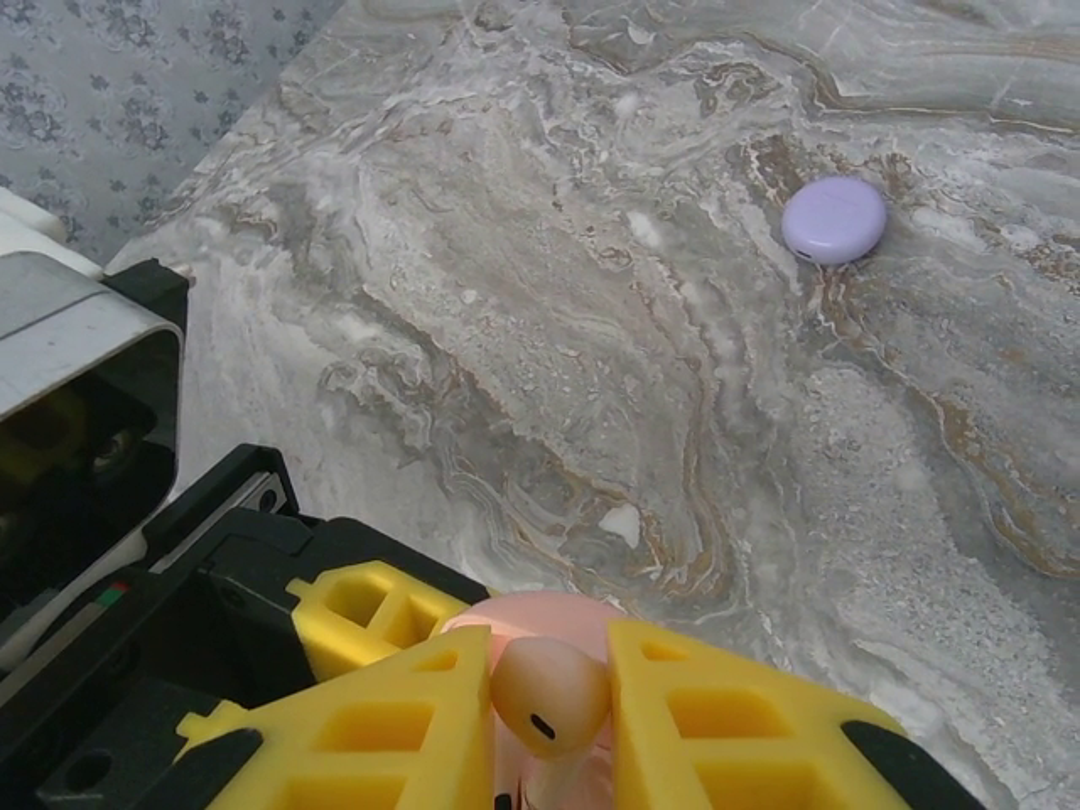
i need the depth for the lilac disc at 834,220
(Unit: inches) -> ~13.0 inches
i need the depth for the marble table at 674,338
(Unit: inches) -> ~13.9 inches
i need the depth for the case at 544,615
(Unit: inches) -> ~4.3 inches
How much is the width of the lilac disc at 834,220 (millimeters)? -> ~49 millimeters
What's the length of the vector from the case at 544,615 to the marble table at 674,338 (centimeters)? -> ~26.3 centimeters
